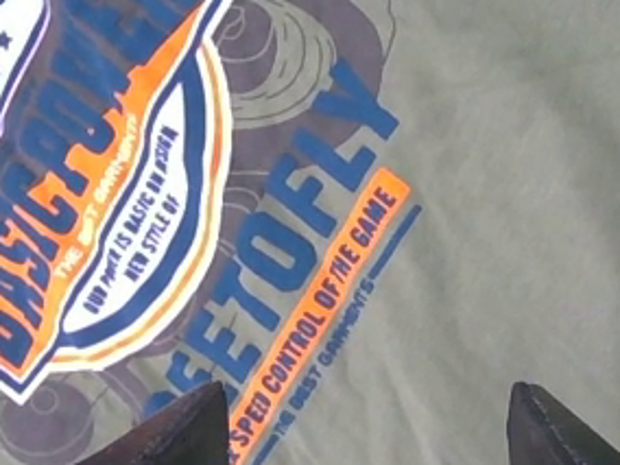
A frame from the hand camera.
sensor-to-point at (442, 396) distance: 28 centimeters
the point at (42, 396) depth (from camera): 33 centimeters
lens-to-point at (544, 450) distance: 11 centimeters
the point at (313, 396) range from camera: 29 centimeters
the point at (313, 396) to the point at (317, 138) straight line: 9 centimeters
the point at (317, 138) observed depth: 28 centimeters
the point at (66, 442) depth estimate: 32 centimeters
